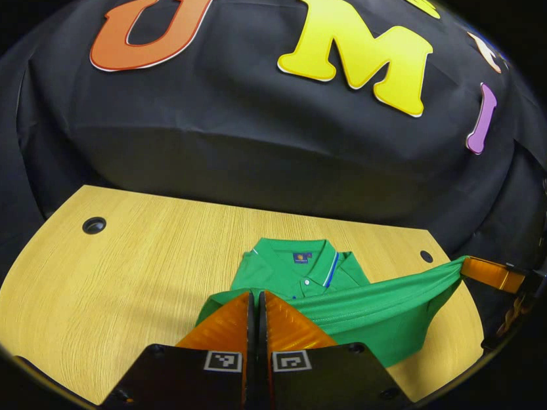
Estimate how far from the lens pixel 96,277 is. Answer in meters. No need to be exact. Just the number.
0.22
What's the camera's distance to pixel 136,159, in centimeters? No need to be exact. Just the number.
37
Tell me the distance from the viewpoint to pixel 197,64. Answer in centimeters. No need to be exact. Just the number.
29
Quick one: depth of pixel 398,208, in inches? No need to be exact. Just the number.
20
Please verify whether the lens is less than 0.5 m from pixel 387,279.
Yes
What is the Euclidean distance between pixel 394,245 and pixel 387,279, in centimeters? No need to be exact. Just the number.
13
